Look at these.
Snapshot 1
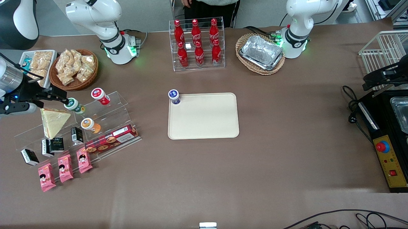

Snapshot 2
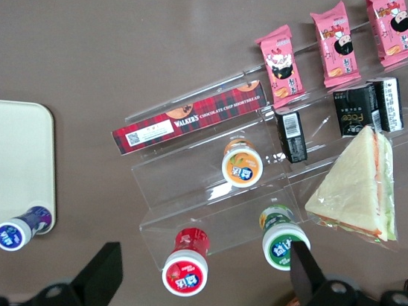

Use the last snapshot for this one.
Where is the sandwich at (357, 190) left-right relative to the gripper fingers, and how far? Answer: right: 16.3 centimeters
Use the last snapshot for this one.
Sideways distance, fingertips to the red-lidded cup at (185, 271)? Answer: left: 4.1 centimeters
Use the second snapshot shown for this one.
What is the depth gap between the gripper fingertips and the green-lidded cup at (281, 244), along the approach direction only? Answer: 17.2 centimeters
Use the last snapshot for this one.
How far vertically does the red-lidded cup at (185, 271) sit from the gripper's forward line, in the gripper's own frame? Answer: down: 12.3 centimeters
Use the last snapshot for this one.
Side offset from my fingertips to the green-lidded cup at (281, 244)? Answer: right: 7.3 centimeters
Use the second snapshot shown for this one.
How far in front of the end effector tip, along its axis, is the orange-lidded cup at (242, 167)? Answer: 23.1 centimeters
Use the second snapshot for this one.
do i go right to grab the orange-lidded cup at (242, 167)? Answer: yep
